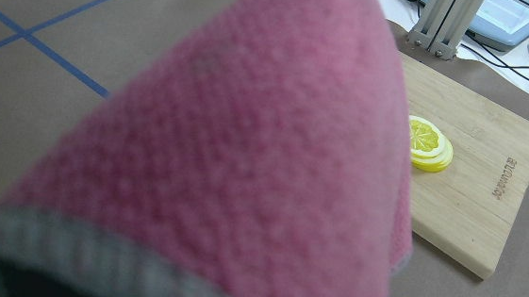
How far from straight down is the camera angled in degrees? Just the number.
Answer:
40
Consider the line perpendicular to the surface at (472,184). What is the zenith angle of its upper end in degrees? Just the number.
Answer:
1
